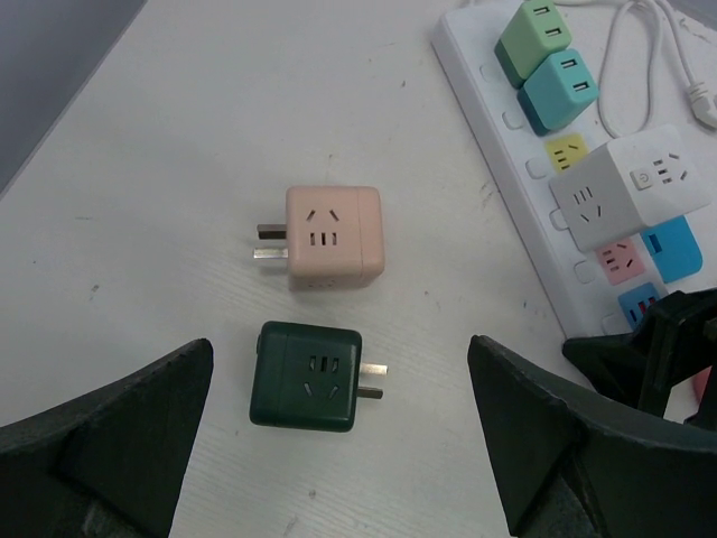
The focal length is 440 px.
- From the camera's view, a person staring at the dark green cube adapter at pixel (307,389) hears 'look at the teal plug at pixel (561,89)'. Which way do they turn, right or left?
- Right
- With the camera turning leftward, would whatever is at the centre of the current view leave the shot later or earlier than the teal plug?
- Later
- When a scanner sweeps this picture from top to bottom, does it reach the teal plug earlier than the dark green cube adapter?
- Yes
